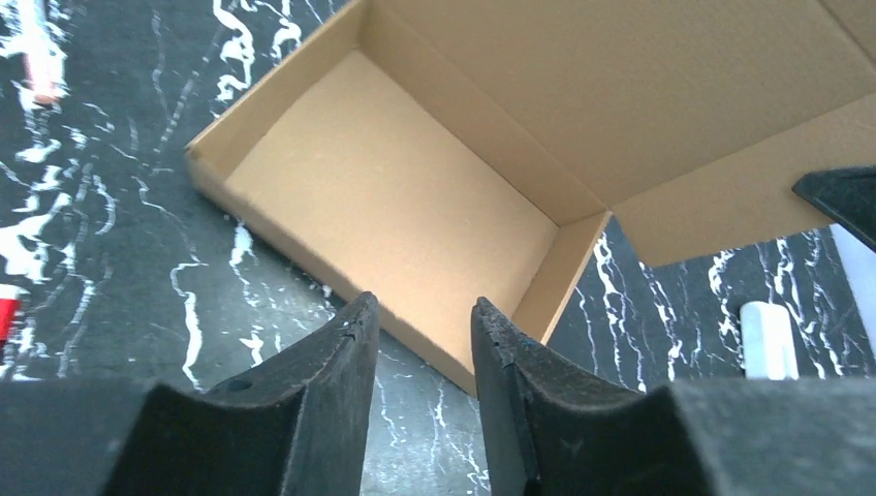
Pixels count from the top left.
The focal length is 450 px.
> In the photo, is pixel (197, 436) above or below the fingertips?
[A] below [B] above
[A]
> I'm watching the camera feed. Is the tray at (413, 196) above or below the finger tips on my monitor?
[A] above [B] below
[A]
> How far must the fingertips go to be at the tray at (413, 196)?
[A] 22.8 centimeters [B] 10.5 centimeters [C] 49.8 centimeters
[A]
